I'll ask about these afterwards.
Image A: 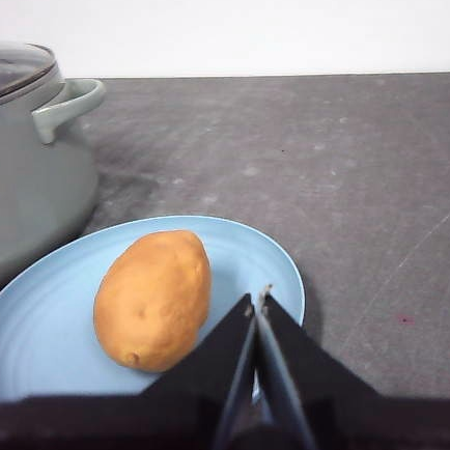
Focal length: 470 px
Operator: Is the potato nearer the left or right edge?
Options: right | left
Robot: left
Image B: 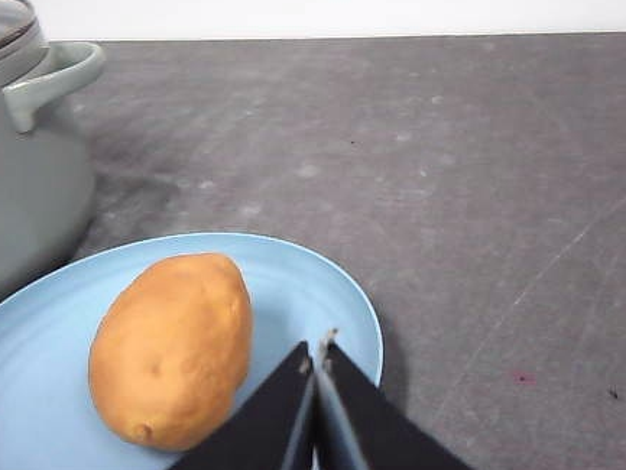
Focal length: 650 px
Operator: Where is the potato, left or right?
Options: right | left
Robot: left
